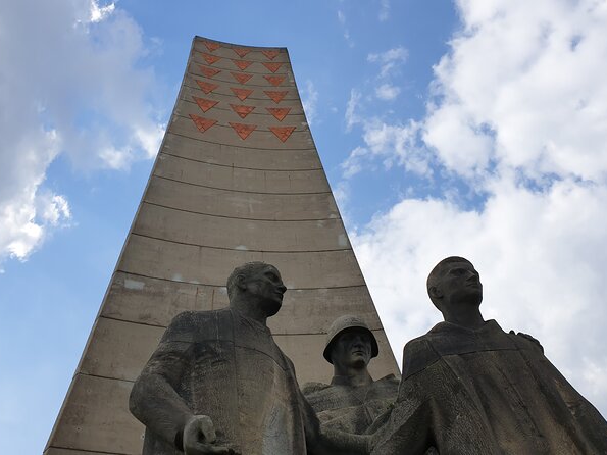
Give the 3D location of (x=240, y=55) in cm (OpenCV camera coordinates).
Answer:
(-147, -398, 1601)

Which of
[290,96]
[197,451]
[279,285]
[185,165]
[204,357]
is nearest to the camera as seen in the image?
[197,451]

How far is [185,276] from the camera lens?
9002 millimetres

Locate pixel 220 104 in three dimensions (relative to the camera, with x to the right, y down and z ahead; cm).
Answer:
(-162, -241, 1353)

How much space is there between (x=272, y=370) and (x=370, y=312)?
496cm

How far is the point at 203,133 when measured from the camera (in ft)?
40.4

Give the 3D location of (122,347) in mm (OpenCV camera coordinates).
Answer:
(-2056, 1364, 7849)

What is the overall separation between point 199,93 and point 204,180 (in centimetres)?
341

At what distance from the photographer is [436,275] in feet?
13.5

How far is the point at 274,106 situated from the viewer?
13821 mm

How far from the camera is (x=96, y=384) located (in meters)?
7.35

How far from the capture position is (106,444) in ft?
22.5

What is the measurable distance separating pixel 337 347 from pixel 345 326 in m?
0.22

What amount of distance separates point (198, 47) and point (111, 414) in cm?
1084

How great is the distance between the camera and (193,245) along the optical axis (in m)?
9.59

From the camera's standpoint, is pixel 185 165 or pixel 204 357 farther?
pixel 185 165

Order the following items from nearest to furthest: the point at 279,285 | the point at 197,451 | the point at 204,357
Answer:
the point at 197,451 → the point at 204,357 → the point at 279,285

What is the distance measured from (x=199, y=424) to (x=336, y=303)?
19.3 feet

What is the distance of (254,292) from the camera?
4.39 m

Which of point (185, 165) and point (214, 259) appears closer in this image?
point (214, 259)

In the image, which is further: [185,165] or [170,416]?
[185,165]

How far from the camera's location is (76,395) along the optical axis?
7165mm

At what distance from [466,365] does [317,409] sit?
2.27 meters
